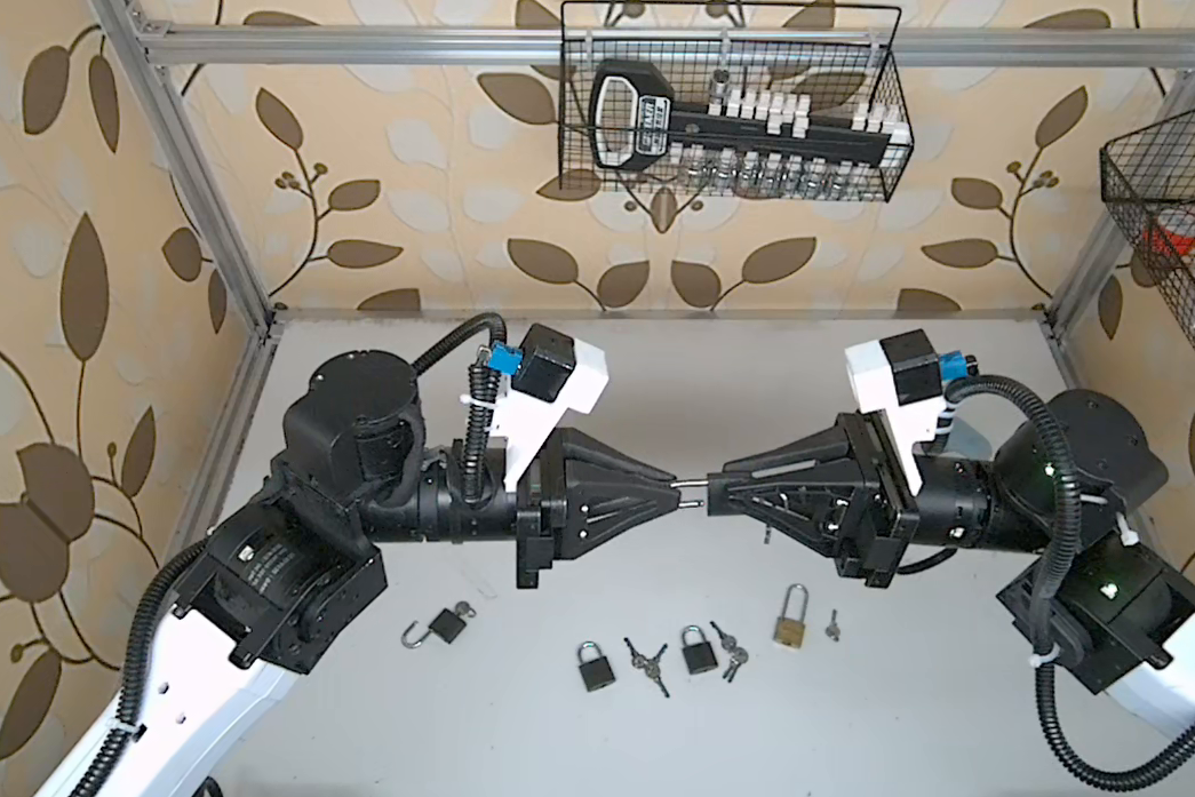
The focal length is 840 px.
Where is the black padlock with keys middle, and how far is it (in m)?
(696, 655), 0.907 m
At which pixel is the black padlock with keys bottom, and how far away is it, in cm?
(597, 672), 89.3 cm
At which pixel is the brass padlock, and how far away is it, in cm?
(787, 631), 91.9 cm
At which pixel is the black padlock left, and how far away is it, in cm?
(446, 626), 93.4 cm
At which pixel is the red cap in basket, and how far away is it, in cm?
(1173, 232), 89.2 cm
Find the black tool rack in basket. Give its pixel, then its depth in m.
(638, 118), 0.861 m
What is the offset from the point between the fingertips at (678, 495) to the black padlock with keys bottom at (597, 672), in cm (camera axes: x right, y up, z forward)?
-5.6, -22.9, 36.7
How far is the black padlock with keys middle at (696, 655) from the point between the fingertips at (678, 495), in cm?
44.0
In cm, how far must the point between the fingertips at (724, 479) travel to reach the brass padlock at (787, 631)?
46.2
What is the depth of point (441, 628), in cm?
93.0
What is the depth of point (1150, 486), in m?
0.439
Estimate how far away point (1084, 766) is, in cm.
47.0
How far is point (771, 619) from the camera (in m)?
0.931
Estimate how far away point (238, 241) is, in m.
1.173
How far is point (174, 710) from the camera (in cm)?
41.0
